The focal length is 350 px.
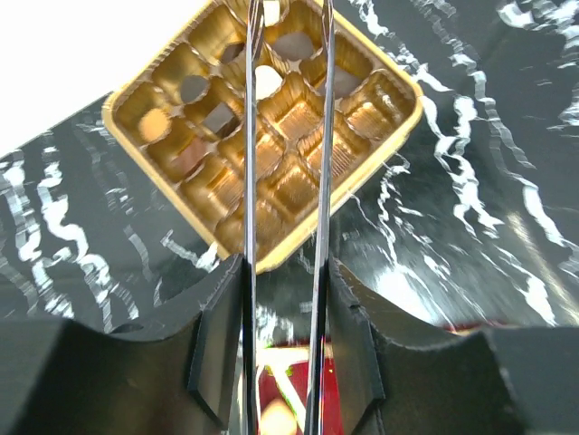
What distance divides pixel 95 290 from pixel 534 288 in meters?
0.377

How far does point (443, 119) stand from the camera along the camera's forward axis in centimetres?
29.4

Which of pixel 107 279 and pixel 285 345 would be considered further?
pixel 107 279

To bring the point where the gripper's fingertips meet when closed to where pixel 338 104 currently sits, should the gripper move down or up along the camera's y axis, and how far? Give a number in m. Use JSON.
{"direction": "up", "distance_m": 0.102}

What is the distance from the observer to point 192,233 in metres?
0.318

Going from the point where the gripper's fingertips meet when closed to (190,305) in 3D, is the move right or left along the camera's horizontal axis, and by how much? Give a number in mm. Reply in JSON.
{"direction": "left", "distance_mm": 24}

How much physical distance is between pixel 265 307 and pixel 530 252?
0.218 meters

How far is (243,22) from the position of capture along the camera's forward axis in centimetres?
28.5

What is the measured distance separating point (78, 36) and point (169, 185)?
221 mm

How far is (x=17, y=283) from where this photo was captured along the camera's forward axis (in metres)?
0.340

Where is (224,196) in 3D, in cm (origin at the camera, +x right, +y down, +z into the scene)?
(-5.8, -2.2, 30.9)

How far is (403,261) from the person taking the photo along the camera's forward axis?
289 mm

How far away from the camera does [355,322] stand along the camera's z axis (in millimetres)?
88

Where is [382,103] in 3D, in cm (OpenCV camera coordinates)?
(7.4, -9.4, 28.3)

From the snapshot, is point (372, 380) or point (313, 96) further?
point (313, 96)

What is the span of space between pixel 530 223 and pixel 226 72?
267mm

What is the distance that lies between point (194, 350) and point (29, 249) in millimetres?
358

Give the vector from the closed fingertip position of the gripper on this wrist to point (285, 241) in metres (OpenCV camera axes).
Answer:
(-0.002, -0.005, 0.098)

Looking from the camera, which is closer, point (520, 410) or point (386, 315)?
point (520, 410)

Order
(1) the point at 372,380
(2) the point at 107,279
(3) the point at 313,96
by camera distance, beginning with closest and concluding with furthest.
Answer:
(1) the point at 372,380, (3) the point at 313,96, (2) the point at 107,279

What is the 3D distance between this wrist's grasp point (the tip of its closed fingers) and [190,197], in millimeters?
154

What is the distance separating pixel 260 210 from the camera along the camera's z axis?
0.305 metres

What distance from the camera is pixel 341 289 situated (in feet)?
0.358

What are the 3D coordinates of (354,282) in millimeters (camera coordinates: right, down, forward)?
(20, 20, 114)

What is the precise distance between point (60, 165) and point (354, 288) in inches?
13.78

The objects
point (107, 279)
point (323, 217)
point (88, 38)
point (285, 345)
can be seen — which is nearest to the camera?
point (323, 217)

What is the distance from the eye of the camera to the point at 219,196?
12.17 inches
